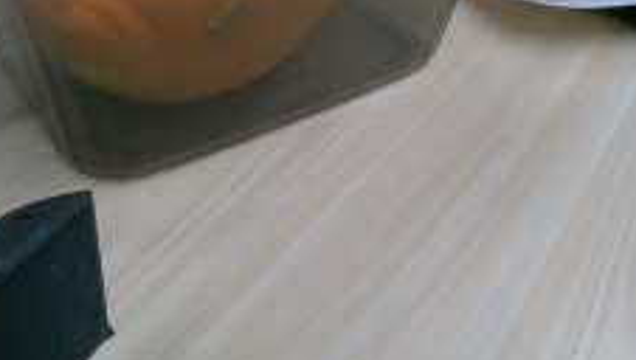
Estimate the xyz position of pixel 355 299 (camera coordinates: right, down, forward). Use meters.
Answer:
(0.013, 0.041, 0.212)

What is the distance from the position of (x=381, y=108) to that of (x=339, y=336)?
12.5 cm

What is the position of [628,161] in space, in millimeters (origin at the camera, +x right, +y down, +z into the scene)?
(144, -9, 279)

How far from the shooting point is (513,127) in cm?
28.8

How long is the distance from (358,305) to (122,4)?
0.407 feet

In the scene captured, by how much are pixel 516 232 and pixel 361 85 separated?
9.9cm

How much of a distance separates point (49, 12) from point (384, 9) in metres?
0.136

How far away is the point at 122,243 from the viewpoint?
219 mm

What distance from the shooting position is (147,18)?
195 millimetres

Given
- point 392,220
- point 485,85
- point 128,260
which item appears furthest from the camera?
point 485,85

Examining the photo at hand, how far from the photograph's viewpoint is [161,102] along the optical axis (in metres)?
0.223

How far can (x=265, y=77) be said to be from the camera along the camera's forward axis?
0.800ft

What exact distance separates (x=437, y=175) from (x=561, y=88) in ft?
0.347

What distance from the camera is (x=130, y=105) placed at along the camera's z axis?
21.7 cm

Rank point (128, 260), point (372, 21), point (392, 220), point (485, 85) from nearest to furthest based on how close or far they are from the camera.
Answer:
point (128, 260), point (392, 220), point (372, 21), point (485, 85)

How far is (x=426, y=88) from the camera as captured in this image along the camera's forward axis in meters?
0.304

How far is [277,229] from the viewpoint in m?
0.230

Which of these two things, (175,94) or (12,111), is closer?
(175,94)

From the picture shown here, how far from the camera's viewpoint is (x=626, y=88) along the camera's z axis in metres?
0.322

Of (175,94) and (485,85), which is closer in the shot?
(175,94)

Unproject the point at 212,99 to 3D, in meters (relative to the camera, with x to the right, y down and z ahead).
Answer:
(-0.040, -0.031, 0.235)

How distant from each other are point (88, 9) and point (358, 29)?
4.55 inches

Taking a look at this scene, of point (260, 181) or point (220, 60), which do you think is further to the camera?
point (260, 181)
